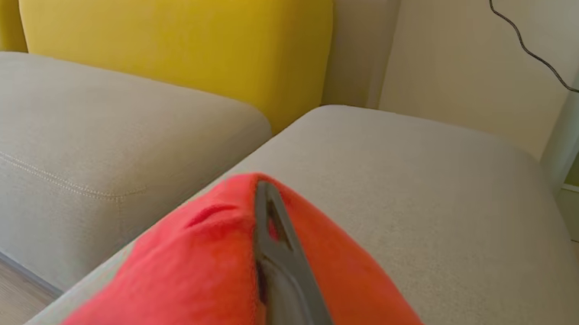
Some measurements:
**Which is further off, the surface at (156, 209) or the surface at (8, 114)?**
surface at (8, 114)

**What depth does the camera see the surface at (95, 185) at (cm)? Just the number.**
56.1

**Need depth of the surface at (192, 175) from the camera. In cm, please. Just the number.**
67.0

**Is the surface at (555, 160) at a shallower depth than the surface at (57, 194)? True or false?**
False

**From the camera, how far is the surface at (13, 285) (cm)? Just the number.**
78.1

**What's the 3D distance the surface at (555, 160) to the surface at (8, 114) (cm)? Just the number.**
161.2

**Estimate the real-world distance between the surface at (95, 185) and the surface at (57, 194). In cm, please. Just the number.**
6.3

